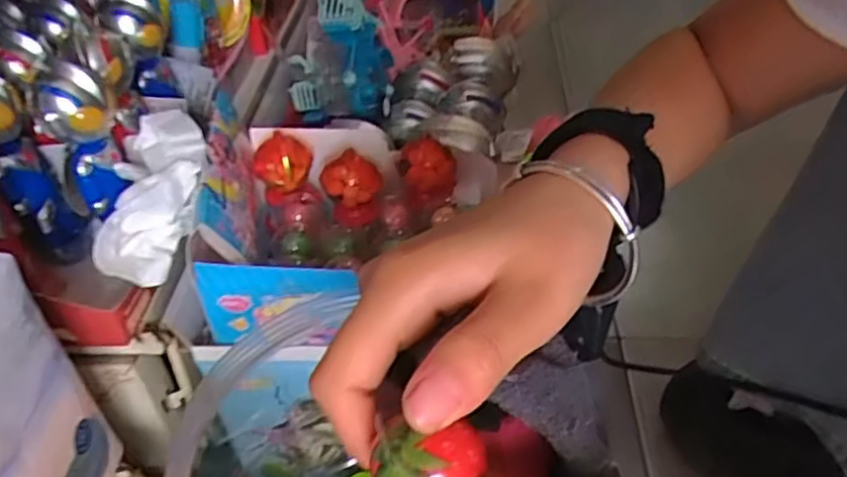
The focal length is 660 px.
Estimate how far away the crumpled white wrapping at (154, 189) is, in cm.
42.7
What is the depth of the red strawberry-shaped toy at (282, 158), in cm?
48.0
